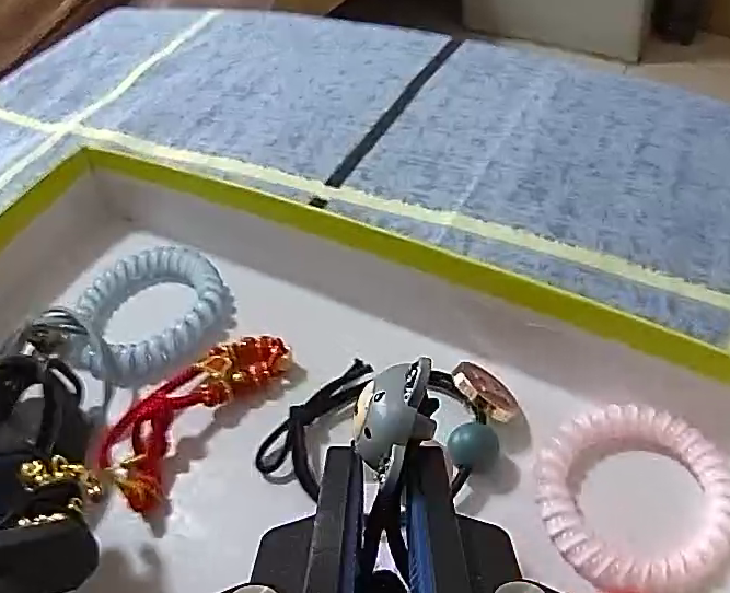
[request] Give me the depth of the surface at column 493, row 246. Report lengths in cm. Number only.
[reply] 22.4
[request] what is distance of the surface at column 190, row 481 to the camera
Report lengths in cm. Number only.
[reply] 17.6
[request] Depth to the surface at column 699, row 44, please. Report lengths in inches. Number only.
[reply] 49.7
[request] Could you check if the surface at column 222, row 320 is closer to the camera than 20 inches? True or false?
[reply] true
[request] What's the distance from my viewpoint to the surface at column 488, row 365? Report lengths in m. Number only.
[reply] 0.189
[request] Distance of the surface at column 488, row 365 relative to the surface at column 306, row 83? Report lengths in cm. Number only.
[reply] 18.0
